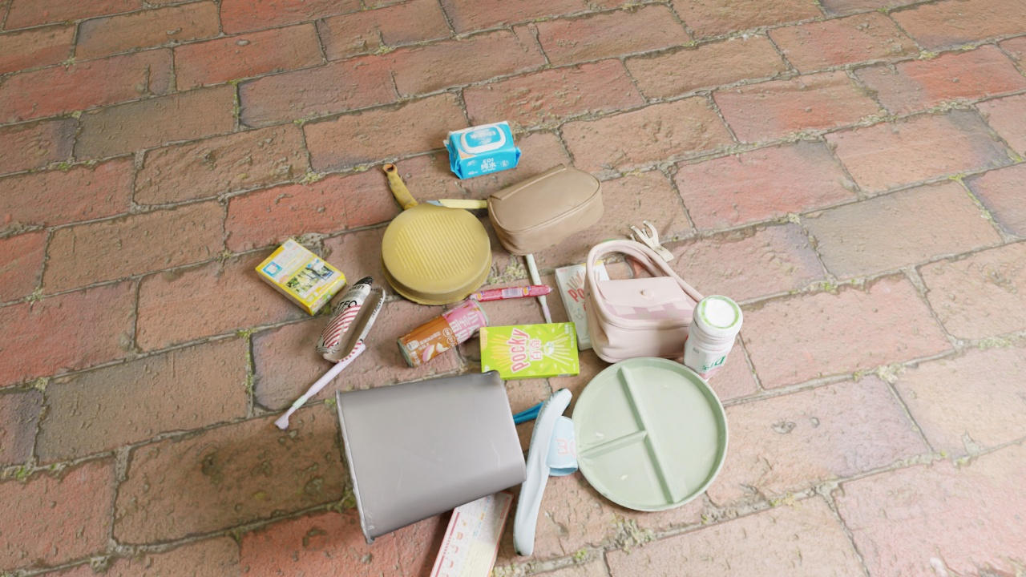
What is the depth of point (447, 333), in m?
1.177
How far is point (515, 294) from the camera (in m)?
1.246
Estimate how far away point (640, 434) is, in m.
1.077
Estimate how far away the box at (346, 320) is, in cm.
123.5
